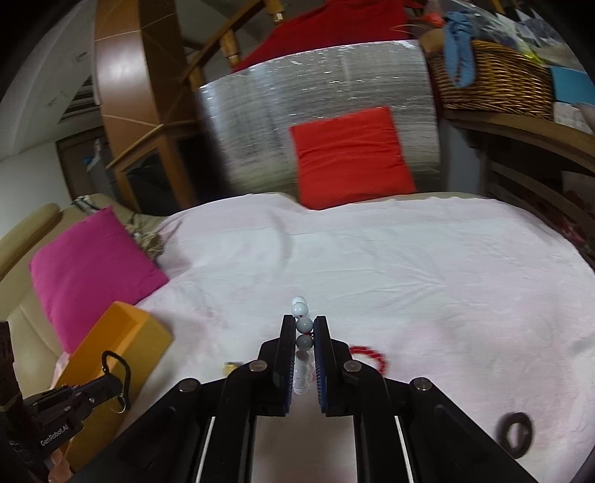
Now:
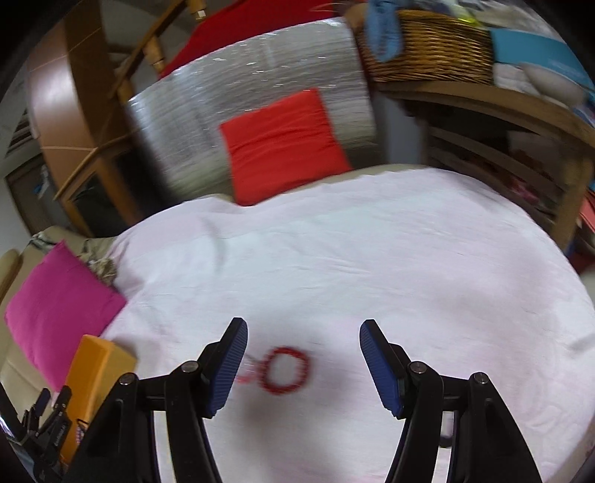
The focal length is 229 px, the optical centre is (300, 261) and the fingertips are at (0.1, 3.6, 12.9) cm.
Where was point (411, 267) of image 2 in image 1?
[482, 284]
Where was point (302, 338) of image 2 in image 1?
[378, 339]
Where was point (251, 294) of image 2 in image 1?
[320, 290]
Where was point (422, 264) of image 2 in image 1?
[491, 282]
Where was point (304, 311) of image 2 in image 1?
[380, 312]
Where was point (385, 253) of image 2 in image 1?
[458, 268]
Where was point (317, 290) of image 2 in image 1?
[393, 294]
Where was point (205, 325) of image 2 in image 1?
[263, 314]
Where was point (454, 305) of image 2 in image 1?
[521, 324]
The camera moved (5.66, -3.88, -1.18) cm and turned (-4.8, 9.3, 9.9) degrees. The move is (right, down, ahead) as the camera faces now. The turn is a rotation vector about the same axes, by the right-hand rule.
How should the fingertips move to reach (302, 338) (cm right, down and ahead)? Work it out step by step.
Match in image 1: (378, 339)
Lens distortion: too large to triangulate
Depth ≈ 26.4 cm
Right of the camera ≈ 0.2 cm
Down from the camera ≈ 9.3 cm
From the fingertips = (right, down, depth) - fingertips = (0.2, 9.3, 26.4) - (0.1, 3.6, 12.9) = (0.1, 5.7, 13.5) cm
Would the fingertips close on that exact spot? no
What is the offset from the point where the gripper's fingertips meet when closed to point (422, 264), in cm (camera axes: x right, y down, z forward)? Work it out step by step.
Match in image 1: (491, 282)
Lens distortion: too large to triangulate
Depth ≈ 29.2 cm
Right of the camera ≈ 17.3 cm
Down from the camera ≈ 0.5 cm
From the fingertips = (right, down, depth) - fingertips = (17.3, 0.5, 29.2) - (0.1, 3.6, 12.9) = (17.2, -3.1, 16.3) cm
Would the fingertips close on that exact spot? no
